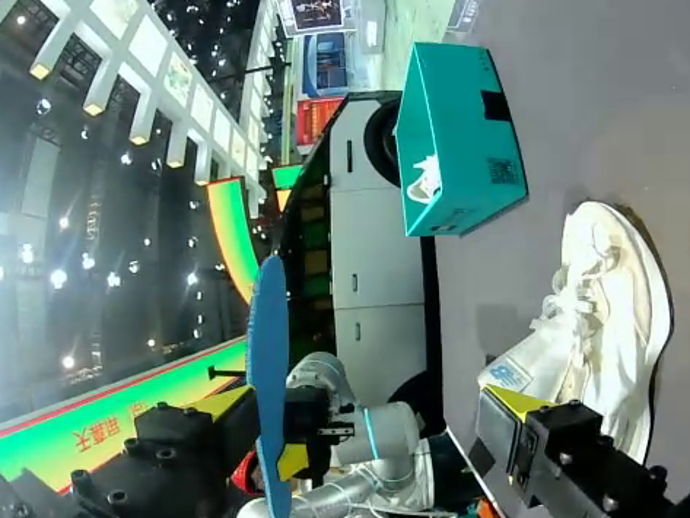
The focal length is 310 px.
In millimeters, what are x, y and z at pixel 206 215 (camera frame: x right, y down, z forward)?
(-3400, -1106, 7026)

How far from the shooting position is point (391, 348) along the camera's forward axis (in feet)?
8.321

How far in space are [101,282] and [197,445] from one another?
6.100m

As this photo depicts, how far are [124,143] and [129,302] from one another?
3.140 m

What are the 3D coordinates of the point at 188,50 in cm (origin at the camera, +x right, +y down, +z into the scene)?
(-421.4, -555.9, 604.4)

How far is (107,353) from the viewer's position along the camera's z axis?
13.797 feet

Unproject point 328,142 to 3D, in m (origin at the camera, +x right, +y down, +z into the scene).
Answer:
(-0.168, -1.135, 2.864)

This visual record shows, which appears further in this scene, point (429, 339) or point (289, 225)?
point (289, 225)

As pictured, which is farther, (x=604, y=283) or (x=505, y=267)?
(x=505, y=267)

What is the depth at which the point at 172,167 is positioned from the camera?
6.085 metres

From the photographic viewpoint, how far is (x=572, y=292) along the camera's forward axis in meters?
0.198

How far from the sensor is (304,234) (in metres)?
2.871

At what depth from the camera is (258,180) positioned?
7.440 m

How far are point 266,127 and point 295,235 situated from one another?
236.74 inches

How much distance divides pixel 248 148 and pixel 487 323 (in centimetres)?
804.8

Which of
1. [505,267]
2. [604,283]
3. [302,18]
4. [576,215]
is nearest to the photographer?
[604,283]

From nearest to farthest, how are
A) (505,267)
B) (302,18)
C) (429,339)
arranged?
(505,267)
(429,339)
(302,18)

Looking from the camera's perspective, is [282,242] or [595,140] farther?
[282,242]

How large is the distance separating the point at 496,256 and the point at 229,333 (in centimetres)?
758.2

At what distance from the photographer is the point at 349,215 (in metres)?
2.700

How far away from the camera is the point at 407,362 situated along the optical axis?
2522 millimetres

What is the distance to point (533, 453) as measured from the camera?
5.9cm

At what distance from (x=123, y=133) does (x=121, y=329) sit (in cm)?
380.6
